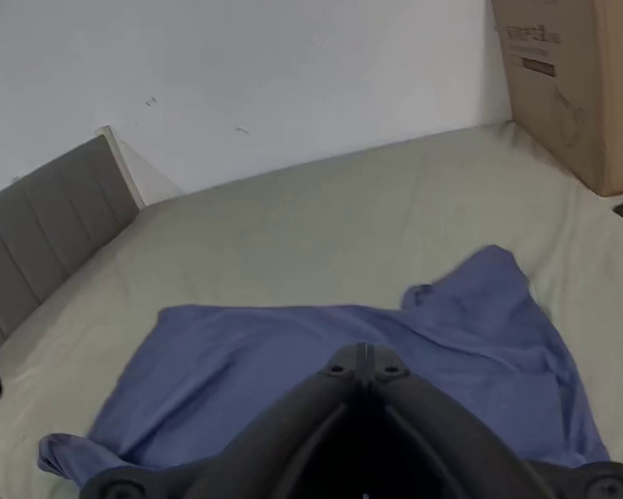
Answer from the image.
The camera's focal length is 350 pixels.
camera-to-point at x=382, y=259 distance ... 57.5cm
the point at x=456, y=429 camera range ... 6.5cm
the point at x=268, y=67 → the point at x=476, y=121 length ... 72.1cm
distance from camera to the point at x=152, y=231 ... 110.0cm
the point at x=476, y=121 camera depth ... 102.2cm
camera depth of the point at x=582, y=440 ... 22.7cm
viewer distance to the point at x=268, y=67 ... 105.8cm
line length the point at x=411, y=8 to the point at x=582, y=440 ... 111.6cm
